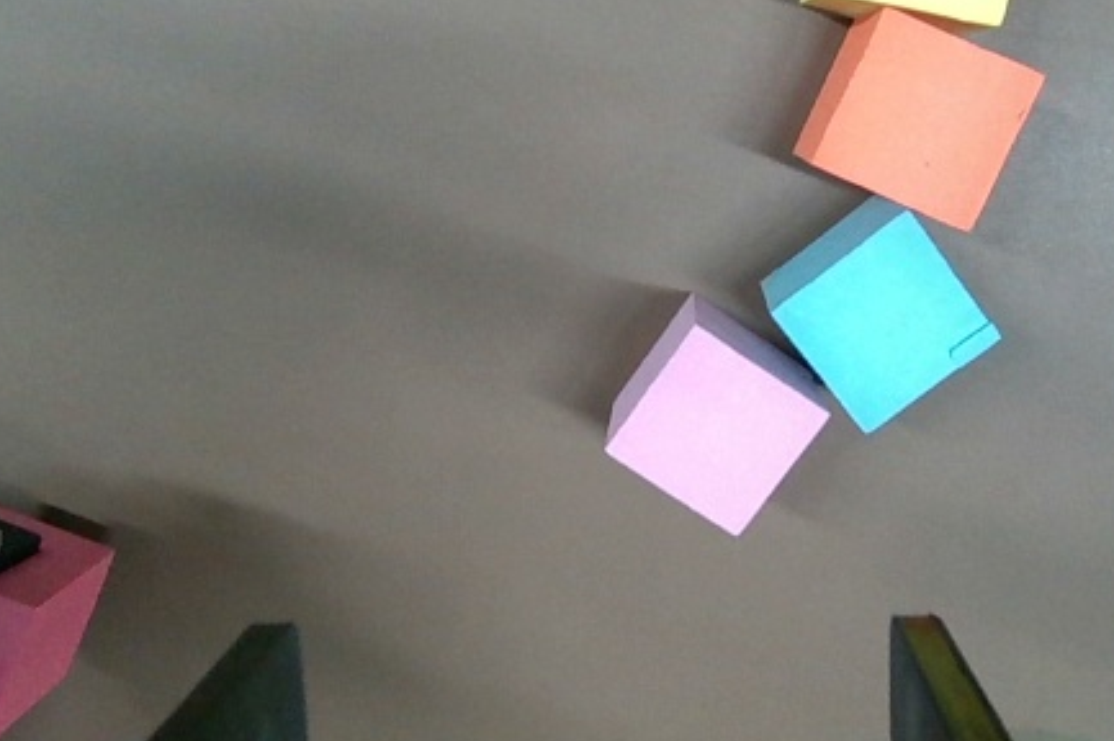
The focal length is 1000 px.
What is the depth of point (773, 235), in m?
0.41
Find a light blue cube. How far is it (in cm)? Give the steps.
Pixel: (868, 304)
Edges: (807, 361), (946, 262)
Span in pixels = √((946 - 807)² + (361 - 262)²) = 171 px
Actual span ≈ 6.0 cm
Depth = focal length × actual span / span in pixels = 1000 × 6.0 / 171 = 35.1 cm
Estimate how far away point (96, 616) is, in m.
0.45
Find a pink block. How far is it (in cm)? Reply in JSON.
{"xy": [3, 652], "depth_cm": 37.2}
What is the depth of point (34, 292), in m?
0.42
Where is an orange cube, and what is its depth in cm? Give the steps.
Pixel: (919, 114)
Edges: (882, 193), (954, 36)
Span in pixels = √((954 - 882)² + (193 - 36)²) = 173 px
Actual span ≈ 5.8 cm
Depth = focal length × actual span / span in pixels = 1000 × 5.8 / 173 = 33.5 cm
